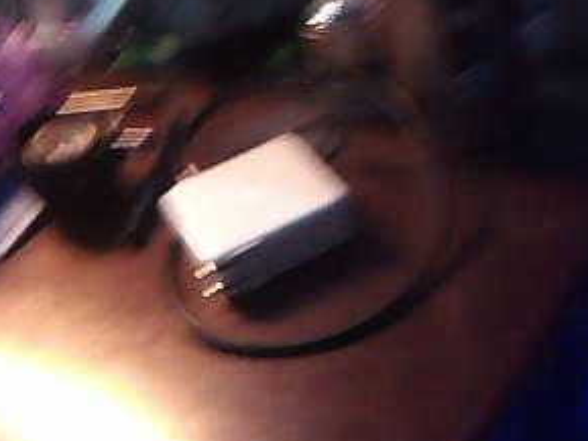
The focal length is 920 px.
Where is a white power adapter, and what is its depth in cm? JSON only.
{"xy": [251, 214], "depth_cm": 46.1}
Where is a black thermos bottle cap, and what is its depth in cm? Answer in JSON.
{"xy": [84, 173], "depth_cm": 54.1}
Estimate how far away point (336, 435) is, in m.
0.37
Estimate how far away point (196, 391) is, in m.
0.41
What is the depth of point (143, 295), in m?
0.48
